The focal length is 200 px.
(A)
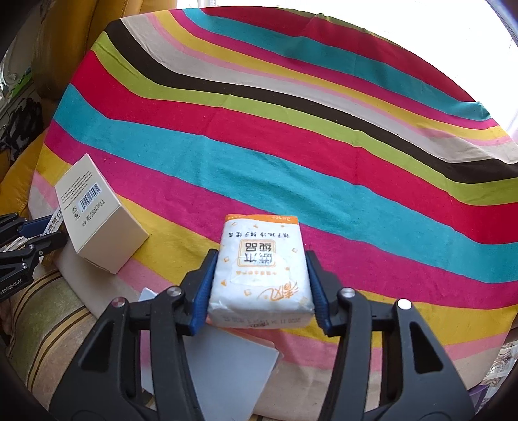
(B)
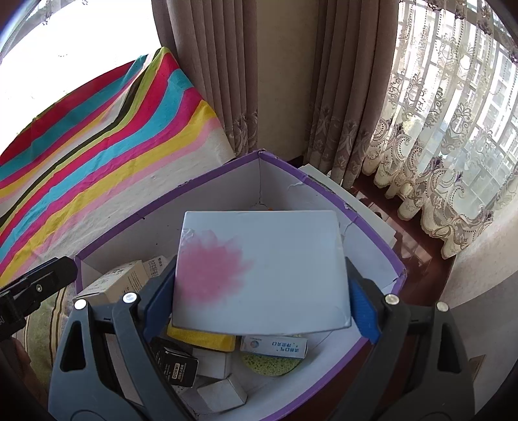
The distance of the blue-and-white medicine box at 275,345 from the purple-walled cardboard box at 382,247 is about 15.7 centimetres.
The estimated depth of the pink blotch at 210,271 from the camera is 9.1 centimetres.
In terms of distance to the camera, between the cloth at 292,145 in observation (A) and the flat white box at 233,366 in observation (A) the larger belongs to the cloth.
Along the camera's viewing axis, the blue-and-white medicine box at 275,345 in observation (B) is 17.2 centimetres out.
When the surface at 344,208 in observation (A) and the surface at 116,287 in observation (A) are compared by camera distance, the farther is the surface at 344,208 in observation (A).
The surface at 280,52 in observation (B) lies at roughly 56.6 centimetres from the camera.
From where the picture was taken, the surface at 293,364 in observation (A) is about 10.6 centimetres away.
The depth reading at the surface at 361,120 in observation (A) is 27.1 centimetres.
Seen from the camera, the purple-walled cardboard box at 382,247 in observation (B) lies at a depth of 18.3 centimetres.
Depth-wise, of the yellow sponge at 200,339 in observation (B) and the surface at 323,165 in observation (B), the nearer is the yellow sponge at 200,339 in observation (B).
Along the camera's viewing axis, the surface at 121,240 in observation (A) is 12.0 centimetres out.
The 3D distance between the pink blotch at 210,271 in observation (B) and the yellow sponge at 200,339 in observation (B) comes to 11.7 centimetres.
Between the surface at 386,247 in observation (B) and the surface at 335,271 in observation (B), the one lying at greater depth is the surface at 386,247 in observation (B).
